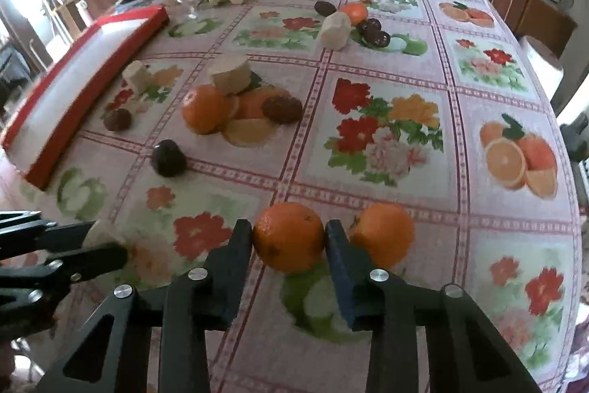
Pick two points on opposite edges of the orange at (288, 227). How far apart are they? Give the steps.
Real span: about 3.5 cm
Edge pixels: (288, 202), (288, 274)
Span in the image = 274 - 202 = 72 px
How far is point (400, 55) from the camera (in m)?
0.215
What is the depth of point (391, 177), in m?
0.154
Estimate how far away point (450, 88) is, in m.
0.185
